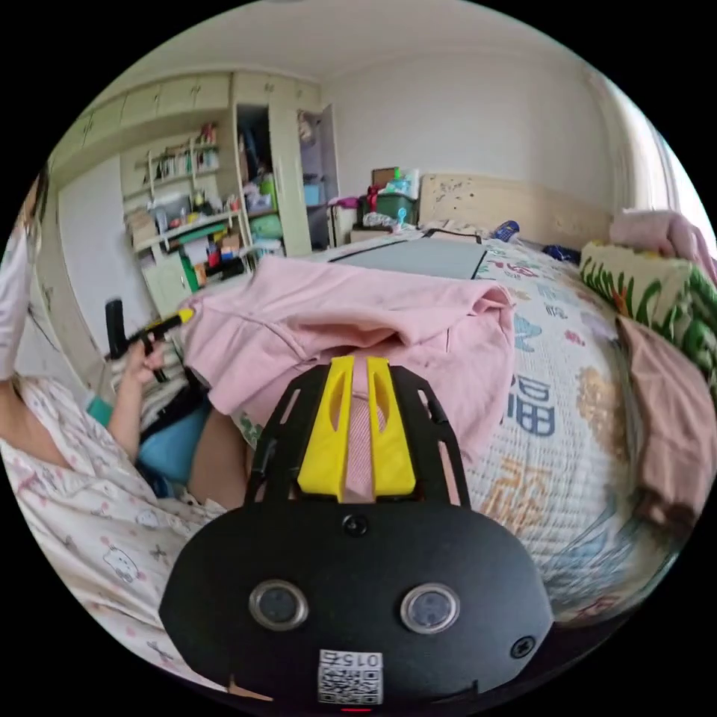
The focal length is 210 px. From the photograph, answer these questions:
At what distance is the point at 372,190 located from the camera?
246.4cm

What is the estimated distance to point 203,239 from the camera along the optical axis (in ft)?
7.73

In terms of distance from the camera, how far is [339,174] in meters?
2.91

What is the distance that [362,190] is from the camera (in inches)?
114.95

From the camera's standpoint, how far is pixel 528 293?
0.56 m

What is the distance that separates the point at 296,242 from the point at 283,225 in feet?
1.36

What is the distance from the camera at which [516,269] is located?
80.0 centimetres

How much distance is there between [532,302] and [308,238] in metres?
3.94

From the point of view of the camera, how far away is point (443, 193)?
2.28 meters

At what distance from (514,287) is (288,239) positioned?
3.63 meters

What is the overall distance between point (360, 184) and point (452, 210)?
168.0 centimetres

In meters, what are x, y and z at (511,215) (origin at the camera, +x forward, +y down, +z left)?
(1.875, -1.914, -2.027)

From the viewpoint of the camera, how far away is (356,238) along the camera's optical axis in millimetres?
2665

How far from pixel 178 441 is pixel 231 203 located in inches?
131.43

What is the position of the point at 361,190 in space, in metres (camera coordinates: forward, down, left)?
(2.927, -2.971, -0.108)

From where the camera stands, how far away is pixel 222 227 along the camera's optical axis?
2.38 m

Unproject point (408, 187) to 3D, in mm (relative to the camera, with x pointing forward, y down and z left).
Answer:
(2376, -2554, -765)
